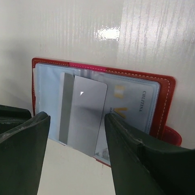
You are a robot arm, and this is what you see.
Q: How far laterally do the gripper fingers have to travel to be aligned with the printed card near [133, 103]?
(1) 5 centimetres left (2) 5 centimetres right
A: 2
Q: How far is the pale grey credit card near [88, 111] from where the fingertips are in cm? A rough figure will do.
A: 2 centimetres
